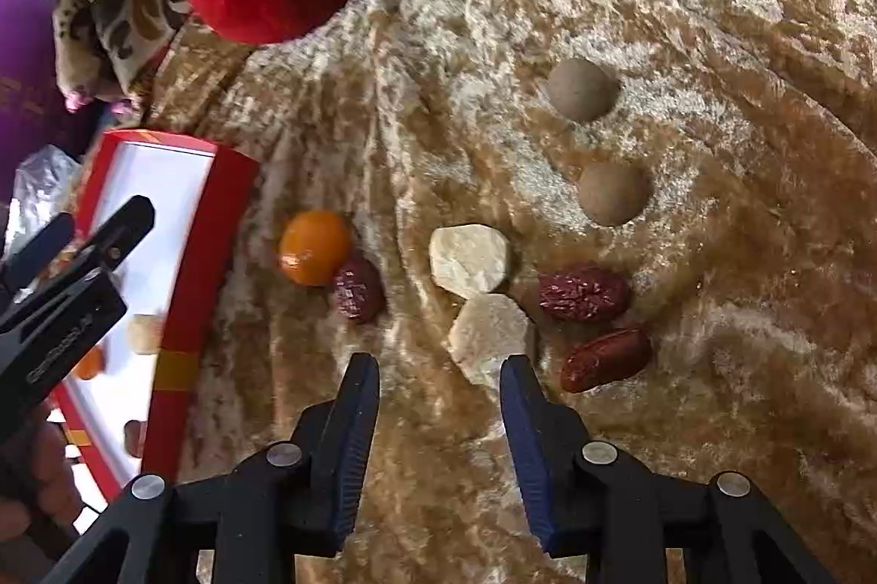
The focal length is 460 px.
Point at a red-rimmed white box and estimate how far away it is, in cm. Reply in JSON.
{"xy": [160, 262], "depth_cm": 28.2}
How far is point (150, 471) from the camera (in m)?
0.21
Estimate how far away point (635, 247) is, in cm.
14.4
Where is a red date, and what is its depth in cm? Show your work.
Position in the image: (581, 292)
Edge pixels: (584, 267), (584, 321)
Size in pixels = 321 − 267 = 54 px
Real size ≈ 1.8 cm
Distance from the camera = focal length × real size ÷ size in pixels = 460 × 1.8 ÷ 54 = 15.3 cm
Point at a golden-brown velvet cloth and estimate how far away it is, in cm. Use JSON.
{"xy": [803, 174], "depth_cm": 11.4}
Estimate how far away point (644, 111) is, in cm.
14.6
